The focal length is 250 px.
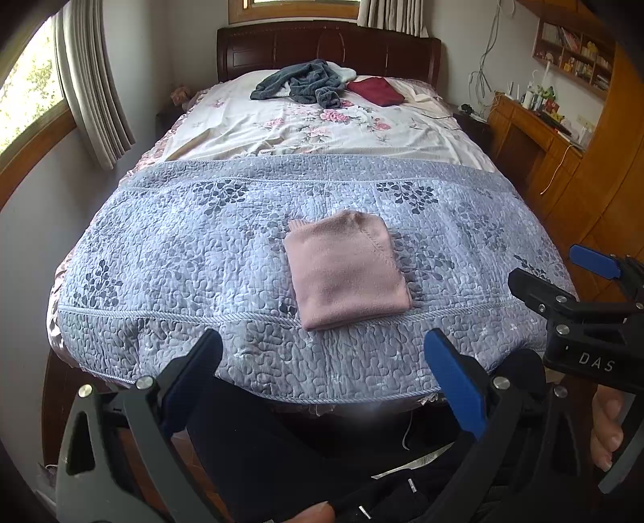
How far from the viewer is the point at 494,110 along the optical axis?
1.612m

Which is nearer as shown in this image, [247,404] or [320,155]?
[247,404]

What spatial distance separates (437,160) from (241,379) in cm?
100.2

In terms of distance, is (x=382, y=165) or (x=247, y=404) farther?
(x=382, y=165)

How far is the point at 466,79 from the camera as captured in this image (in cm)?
151.0

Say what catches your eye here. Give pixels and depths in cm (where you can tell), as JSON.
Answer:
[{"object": "pink sweater", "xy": [346, 269], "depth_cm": 48.4}, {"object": "dark red cloth", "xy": [376, 92], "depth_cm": 124.7}, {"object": "blue quilt", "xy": [181, 249], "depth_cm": 54.2}, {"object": "grey garment", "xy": [306, 82], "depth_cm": 117.6}, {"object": "headboard", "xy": [322, 46]}]

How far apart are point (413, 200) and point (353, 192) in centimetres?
19.0

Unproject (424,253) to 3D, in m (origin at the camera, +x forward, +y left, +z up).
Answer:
(0.572, -0.247, 0.026)

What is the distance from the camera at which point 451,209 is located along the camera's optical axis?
67.6 cm

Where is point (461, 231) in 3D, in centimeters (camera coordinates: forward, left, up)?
(61.7, -38.8, 9.2)

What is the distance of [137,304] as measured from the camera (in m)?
0.428

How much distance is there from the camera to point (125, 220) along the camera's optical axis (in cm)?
58.4

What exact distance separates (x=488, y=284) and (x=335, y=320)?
0.392 meters

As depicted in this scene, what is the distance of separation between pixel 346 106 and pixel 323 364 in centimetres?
127.5

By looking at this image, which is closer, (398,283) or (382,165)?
(398,283)

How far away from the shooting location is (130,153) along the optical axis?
1205mm

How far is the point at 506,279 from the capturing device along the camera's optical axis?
52.1 centimetres

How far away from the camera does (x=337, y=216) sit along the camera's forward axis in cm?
55.0
